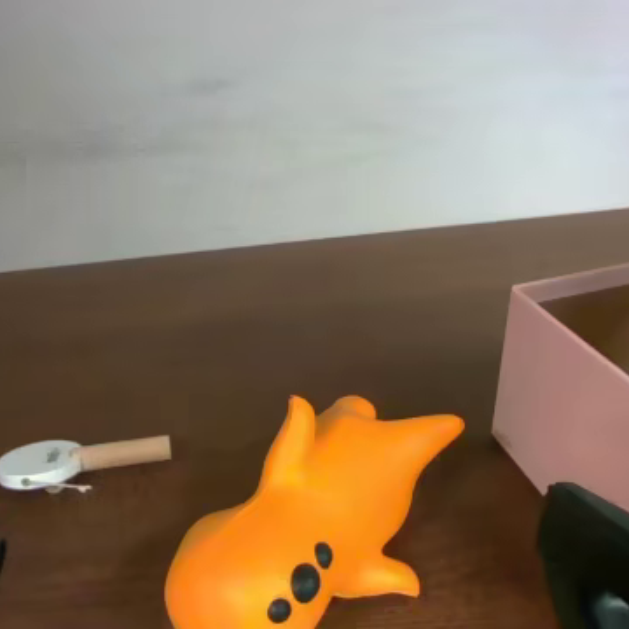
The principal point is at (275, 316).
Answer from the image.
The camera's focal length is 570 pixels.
Question: How far and in which direction is the tan wooden handle from the gripper's fingertips? Give it as x, y, z in centimetres using camera axes x right, y down, z forward.
Answer: (-8.1, 4.8, 24.5)

Question: vector from the fingertips to the orange toy, camera axes (x right, y down, z forward), in centimetres?
Answer: (0.2, 5.6, 11.8)

